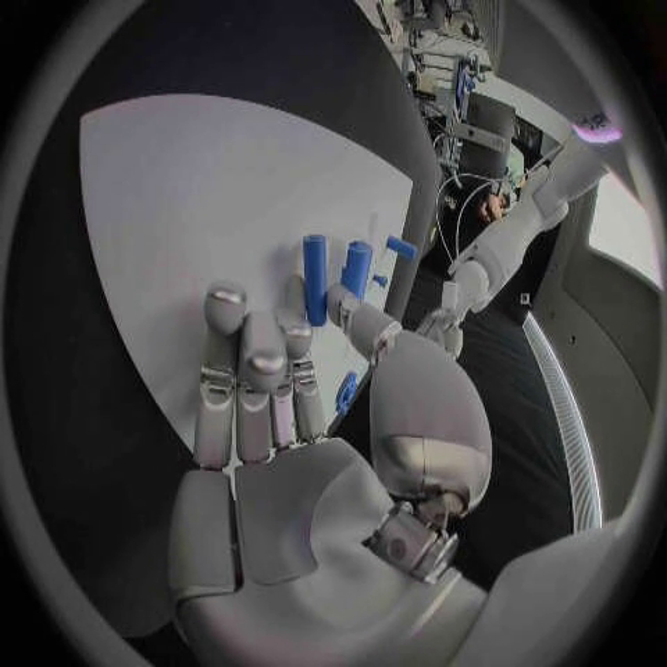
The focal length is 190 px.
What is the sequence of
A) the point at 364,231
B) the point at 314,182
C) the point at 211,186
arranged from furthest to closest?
the point at 364,231 > the point at 314,182 > the point at 211,186

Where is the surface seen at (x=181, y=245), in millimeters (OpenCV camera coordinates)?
(-69, -33, 68)

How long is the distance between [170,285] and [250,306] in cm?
5.3

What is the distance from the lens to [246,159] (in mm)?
75

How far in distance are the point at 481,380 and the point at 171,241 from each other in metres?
1.694

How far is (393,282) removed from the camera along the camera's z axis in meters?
0.401

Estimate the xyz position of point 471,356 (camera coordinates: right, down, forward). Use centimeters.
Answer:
(123.3, 16.8, 133.3)

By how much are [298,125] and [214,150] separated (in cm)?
5.4

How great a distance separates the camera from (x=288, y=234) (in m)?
0.117

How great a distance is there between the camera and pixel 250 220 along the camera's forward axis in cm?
9.3

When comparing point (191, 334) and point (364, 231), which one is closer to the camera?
point (191, 334)

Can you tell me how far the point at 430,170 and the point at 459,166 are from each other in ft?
3.167

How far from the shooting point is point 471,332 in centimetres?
158.2

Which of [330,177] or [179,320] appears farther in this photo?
[330,177]

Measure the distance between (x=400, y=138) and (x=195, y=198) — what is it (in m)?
0.258

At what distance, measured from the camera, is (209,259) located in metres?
0.082

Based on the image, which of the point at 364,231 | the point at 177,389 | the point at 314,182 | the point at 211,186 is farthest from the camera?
the point at 364,231

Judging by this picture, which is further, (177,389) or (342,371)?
(342,371)

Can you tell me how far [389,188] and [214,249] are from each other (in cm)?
22.0

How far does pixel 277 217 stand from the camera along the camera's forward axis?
105 mm

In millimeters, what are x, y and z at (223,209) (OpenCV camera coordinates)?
(-53, -50, 78)

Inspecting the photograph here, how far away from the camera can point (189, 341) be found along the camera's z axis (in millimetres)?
88

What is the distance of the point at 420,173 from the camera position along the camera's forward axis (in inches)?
11.69
